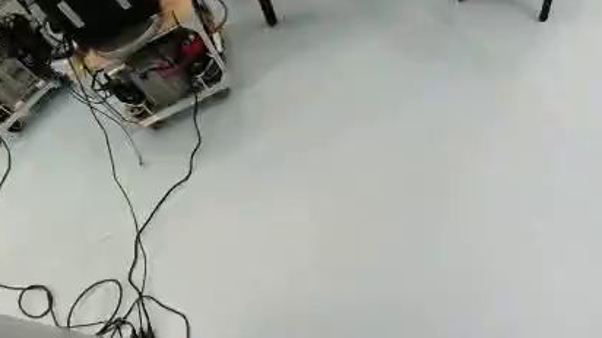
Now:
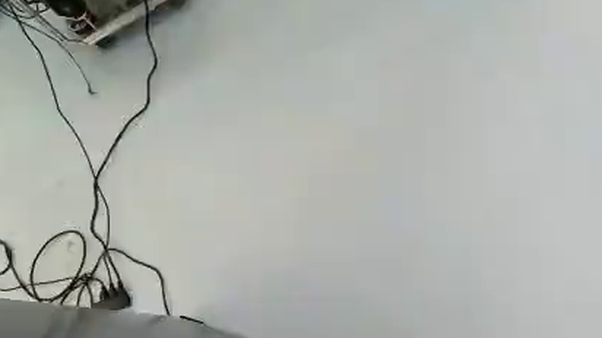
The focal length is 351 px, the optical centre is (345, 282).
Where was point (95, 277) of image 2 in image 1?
[127, 321]
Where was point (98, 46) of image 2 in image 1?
[151, 127]
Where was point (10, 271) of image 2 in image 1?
[49, 314]
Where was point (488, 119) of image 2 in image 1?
[483, 191]
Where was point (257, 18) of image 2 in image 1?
[287, 109]
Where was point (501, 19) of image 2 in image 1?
[491, 112]
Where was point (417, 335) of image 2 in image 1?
out of view
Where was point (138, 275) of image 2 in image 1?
[166, 321]
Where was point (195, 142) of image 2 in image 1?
[227, 206]
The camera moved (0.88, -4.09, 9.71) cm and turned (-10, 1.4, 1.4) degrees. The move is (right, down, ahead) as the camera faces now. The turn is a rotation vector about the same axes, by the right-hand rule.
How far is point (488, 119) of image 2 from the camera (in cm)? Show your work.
Same point in image 1: (483, 191)
Lens distortion: small
Corrected for the turn = (483, 191) rotated by (10, -1.4, -1.4) degrees = (479, 120)
Shift in x = 479 - 488 = -9 px, too small to triangulate
Estimated depth ≈ 98.3 cm
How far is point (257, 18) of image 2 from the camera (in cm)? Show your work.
Same point in image 1: (287, 109)
Lens distortion: small
Corrected for the turn = (287, 109) rotated by (10, -1.4, -1.4) degrees = (266, 25)
Shift in x = 266 - 257 = 9 px, too small to triangulate
Estimated depth ≈ 119.6 cm
